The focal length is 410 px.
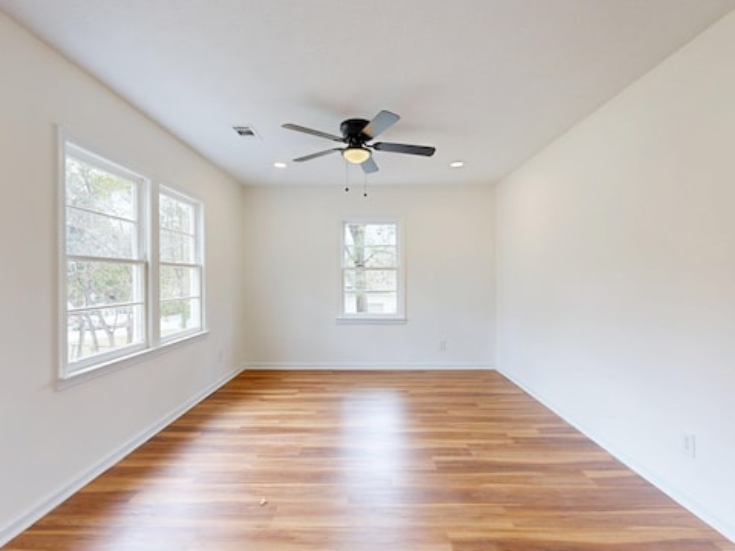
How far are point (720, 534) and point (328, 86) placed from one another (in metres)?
3.28

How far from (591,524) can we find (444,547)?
0.82m

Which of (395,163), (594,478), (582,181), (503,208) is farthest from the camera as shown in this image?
(503,208)

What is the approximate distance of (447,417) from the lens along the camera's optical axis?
12.4 feet

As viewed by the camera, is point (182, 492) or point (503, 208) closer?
point (182, 492)

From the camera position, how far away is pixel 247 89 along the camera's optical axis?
275cm

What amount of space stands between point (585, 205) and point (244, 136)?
2.94 m

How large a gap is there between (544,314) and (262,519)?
3210 mm

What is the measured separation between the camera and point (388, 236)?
19.1 feet

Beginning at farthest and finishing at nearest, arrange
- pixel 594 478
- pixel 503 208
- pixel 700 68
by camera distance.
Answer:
pixel 503 208, pixel 594 478, pixel 700 68

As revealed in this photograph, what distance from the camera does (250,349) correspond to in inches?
228

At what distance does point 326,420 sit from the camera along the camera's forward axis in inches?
146

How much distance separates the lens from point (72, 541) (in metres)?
2.01

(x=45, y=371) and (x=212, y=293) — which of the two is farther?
(x=212, y=293)

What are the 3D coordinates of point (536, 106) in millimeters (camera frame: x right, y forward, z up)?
(1247, 3067, 1250)

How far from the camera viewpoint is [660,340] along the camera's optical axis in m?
2.49

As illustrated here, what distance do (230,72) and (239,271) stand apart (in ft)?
11.3

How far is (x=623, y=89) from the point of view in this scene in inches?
110

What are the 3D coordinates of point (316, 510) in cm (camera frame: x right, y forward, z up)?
(-29, 228, -130)

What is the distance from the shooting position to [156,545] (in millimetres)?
1983

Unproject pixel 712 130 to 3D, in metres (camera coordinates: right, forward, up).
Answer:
(1.75, 2.11, 0.73)

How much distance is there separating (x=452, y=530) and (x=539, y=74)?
8.78 ft

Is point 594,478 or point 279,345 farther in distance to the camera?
point 279,345
